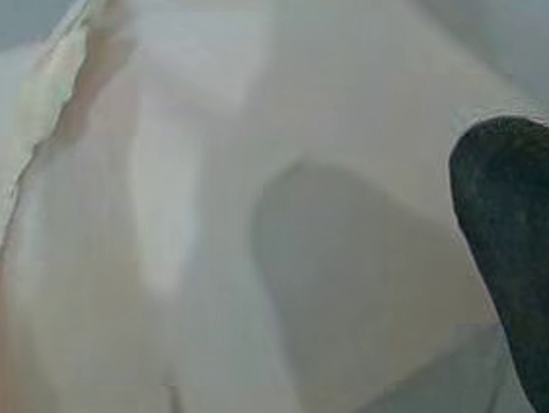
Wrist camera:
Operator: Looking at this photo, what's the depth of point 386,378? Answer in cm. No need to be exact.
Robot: 12 centimeters
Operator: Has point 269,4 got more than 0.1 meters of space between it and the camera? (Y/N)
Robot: Y
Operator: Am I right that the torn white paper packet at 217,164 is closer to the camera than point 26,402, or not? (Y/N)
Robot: N
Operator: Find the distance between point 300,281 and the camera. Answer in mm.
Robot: 130 millimeters
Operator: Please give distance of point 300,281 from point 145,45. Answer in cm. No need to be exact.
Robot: 6 centimeters
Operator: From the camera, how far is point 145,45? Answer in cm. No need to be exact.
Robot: 16 centimeters
